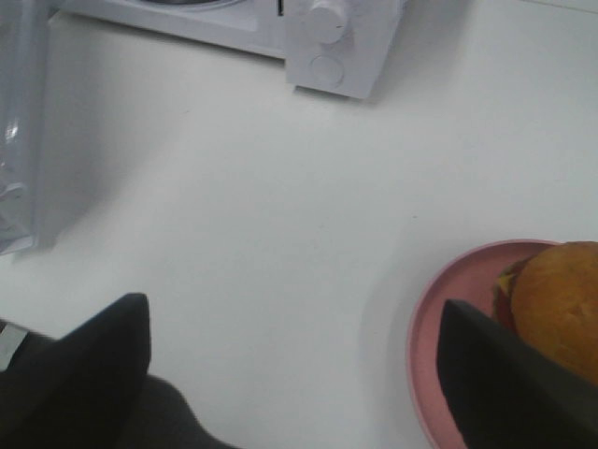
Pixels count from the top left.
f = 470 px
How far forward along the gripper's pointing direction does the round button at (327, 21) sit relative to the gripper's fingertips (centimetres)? 34.3 centimetres or so.
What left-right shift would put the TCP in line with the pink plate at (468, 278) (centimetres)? It comes to 13.4 centimetres to the right.
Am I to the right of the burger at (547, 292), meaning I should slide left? No.
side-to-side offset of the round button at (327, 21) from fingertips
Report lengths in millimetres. 32 millimetres to the right, roughly.
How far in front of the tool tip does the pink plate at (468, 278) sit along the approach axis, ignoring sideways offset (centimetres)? 21.4 centimetres more.
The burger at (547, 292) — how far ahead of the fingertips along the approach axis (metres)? The burger at (547, 292) is 0.139 metres ahead.
